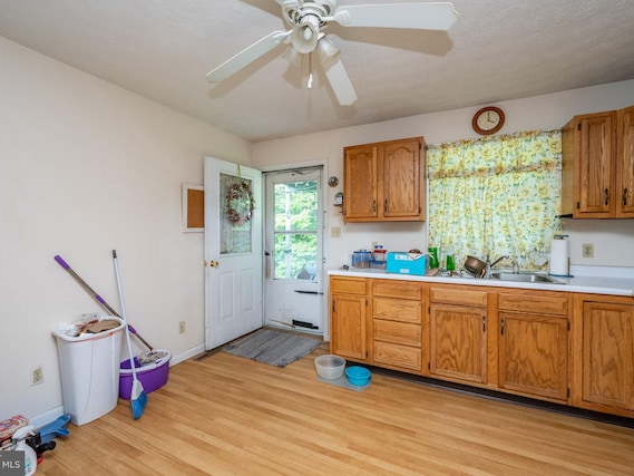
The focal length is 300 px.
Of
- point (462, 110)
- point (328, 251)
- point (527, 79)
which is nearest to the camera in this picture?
point (527, 79)

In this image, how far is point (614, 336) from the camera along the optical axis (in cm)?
202

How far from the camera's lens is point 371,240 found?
3.30 meters

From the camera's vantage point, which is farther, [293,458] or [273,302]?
[273,302]

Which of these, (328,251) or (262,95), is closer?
(262,95)

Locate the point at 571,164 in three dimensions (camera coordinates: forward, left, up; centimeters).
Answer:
(238, -193, 56)

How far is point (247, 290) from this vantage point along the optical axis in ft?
12.0

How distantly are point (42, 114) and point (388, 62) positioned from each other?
2.37 meters

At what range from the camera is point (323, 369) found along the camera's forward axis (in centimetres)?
262

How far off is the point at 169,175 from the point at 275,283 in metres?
1.92

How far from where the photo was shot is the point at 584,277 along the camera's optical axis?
8.26 feet

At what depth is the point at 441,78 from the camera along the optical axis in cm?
234

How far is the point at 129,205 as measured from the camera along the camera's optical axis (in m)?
2.46

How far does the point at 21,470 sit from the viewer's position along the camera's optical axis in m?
1.47

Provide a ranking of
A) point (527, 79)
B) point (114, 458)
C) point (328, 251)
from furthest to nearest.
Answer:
1. point (328, 251)
2. point (527, 79)
3. point (114, 458)

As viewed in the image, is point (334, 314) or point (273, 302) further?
point (273, 302)

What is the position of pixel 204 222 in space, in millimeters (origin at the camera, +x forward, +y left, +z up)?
(3131, 1199, 164)

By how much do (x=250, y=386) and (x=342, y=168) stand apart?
2382mm

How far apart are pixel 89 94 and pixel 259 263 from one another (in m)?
2.40

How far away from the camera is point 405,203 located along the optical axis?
9.31ft

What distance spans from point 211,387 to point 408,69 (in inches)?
115

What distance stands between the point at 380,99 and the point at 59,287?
2.92m

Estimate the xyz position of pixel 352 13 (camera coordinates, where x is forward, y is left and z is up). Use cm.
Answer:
(126, -14, 93)
